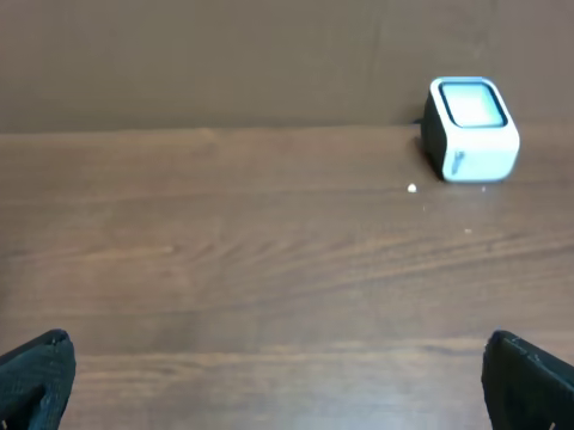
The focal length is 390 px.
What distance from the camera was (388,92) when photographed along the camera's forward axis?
59.2 centimetres

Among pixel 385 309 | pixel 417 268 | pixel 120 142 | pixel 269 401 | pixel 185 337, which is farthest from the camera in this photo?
pixel 120 142

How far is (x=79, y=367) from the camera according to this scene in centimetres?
28.8

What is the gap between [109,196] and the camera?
45.2cm

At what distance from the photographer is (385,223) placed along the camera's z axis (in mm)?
427

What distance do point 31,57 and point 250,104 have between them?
317mm

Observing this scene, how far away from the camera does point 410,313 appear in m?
0.338

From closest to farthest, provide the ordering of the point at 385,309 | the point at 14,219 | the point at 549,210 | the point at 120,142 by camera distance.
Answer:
the point at 385,309
the point at 14,219
the point at 549,210
the point at 120,142

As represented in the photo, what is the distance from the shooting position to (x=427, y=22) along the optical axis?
0.529 metres

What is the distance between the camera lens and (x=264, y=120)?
0.611 m

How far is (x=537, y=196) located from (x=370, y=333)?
303 mm

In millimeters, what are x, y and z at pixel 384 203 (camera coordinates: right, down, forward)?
(113, -13, 455)

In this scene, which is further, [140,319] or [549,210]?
[549,210]

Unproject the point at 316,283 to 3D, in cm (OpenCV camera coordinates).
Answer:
(2.7, 6.4, 36.0)

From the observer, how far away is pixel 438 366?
0.301 metres

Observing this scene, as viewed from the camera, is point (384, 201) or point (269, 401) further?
point (384, 201)

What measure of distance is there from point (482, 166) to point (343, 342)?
29.9 cm

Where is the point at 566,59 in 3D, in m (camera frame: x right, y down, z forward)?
(0.404, -0.226, 0.572)

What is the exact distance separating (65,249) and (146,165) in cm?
16.1

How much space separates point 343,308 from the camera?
340 millimetres

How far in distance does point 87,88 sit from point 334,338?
1.671 feet

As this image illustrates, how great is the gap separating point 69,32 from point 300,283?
466 millimetres
